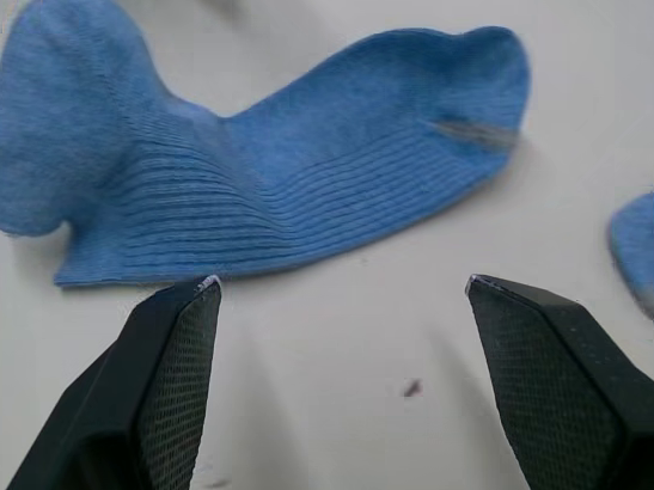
1. Estimate, in the real 3D scene, the distance from the surface at (153, 202) to the surface at (62, 200).
1.1 in
2. What is the distance between the camera and the surface at (340, 173)?
6.9 in
3. quick check: the surface at (502, 173) or the surface at (2, 189) closer to cam?
the surface at (2, 189)
4. What's the z-distance of the surface at (62, 200) from the camera?
5.5 in
5. How far is the surface at (153, 202) from me, looking through this camera?
5.7 in
